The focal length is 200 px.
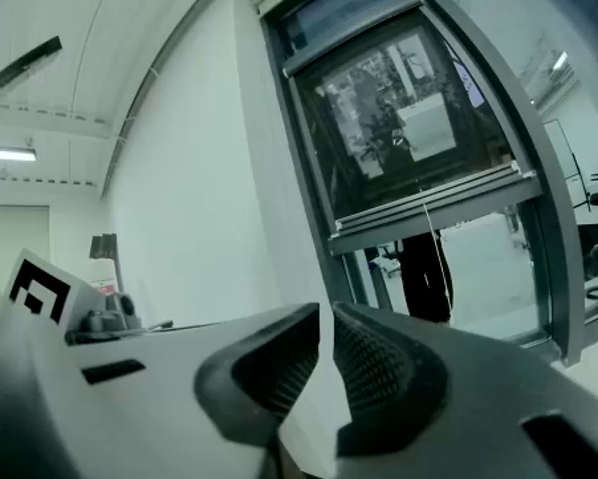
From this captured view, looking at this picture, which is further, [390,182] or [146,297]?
[146,297]

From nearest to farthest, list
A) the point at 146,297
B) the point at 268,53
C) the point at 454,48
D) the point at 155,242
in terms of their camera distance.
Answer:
the point at 454,48, the point at 268,53, the point at 155,242, the point at 146,297

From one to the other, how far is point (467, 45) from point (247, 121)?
2.610ft

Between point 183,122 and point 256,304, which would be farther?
point 183,122

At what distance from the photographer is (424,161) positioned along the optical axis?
52.9 centimetres

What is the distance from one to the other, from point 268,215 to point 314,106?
0.529 meters

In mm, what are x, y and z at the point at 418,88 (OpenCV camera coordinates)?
(399, -505, 484)

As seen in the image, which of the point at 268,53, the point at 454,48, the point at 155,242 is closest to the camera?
the point at 454,48

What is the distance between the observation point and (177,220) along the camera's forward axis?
852 mm

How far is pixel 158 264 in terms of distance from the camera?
106.6cm

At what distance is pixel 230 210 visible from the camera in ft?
2.015

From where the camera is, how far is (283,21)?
894 mm

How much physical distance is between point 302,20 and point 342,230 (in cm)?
138.2

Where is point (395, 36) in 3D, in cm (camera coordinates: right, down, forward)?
(35.3, -76.7, 47.0)

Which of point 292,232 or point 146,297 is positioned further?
point 146,297

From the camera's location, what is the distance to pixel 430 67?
0.438m

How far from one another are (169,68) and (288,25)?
899mm

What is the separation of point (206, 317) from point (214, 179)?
1.773 feet

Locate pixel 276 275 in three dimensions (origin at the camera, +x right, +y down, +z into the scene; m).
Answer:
(-0.061, 0.097, 0.548)

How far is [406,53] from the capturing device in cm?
47.1

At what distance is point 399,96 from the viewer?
0.528 meters

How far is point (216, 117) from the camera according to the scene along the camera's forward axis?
2.080 ft

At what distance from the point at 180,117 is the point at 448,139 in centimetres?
115.8
